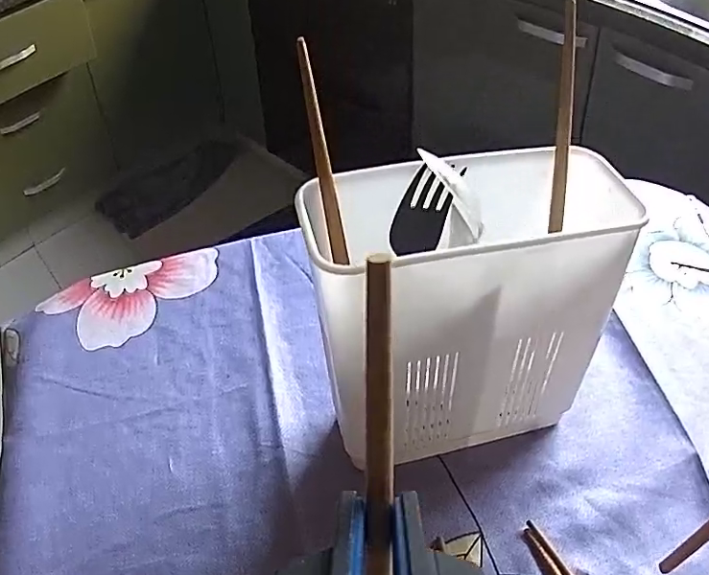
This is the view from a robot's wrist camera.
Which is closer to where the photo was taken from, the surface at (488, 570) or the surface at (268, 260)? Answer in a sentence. Between the surface at (488, 570) and the surface at (268, 260), the one closer to the camera is the surface at (488, 570).
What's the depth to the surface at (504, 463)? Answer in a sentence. The camera sees the surface at (504, 463) at a depth of 324 mm.
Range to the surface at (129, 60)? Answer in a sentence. The z-distance from the camera to the surface at (129, 60) is 1614 mm.
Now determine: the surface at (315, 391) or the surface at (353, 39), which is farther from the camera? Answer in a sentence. Measured from the camera, the farther of the surface at (315, 391) and the surface at (353, 39) is the surface at (353, 39).
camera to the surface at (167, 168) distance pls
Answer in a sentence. From the lens, the surface at (167, 168) is about 1926 mm away.
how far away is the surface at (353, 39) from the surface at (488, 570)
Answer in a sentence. The Euclidean distance from the surface at (488, 570) to the surface at (353, 39) measures 1224 mm.
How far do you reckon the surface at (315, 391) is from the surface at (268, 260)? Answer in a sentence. As the crow flies, the surface at (315, 391) to the surface at (268, 260) is 136 mm.
